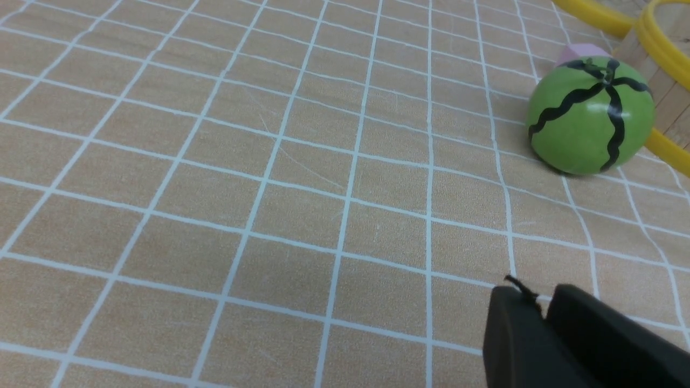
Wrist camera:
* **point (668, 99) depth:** 37cm
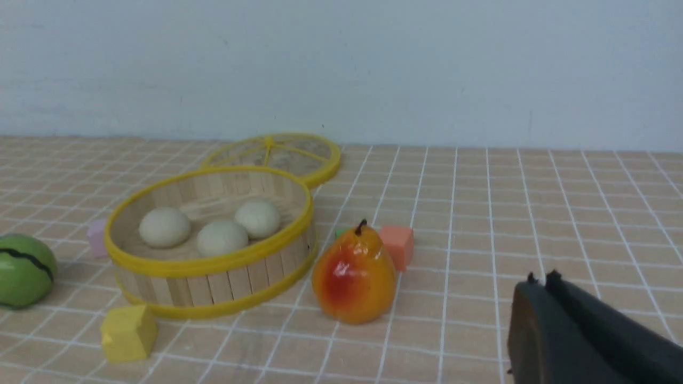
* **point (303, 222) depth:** 51cm
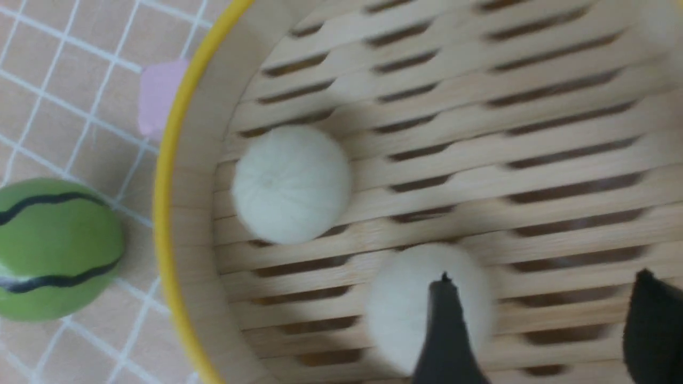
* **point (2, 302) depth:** 24cm
